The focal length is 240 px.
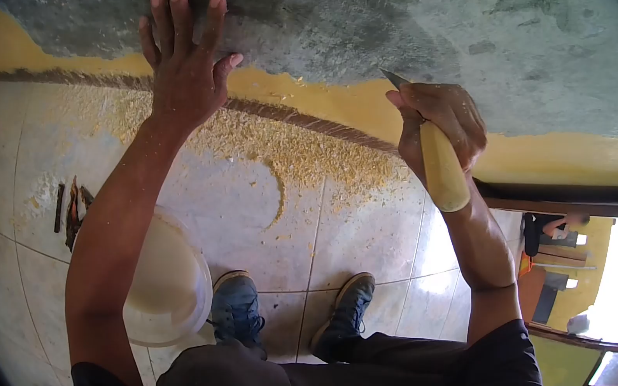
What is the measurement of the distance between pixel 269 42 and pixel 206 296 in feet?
1.05

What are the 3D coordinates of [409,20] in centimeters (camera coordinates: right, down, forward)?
(7.9, -13.5, 14.0)

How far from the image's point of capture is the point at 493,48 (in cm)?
13.0

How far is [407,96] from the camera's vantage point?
173mm

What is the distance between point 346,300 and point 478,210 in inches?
17.16

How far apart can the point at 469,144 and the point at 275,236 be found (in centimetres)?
43.3

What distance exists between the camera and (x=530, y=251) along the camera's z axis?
1.37m

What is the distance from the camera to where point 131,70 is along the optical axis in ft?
0.89

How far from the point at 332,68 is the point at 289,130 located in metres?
0.27

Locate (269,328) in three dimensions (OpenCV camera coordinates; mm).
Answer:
(-98, 331, 514)

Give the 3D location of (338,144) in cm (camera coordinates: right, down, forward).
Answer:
(7.1, -11.6, 56.8)

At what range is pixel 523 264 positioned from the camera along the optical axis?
156.2 cm

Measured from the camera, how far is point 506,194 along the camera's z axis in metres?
0.72

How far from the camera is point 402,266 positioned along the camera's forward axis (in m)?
0.70

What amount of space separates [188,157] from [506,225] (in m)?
1.74

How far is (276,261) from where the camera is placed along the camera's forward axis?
51.7 cm

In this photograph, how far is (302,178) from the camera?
53.3cm

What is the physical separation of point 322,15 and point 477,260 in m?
0.33
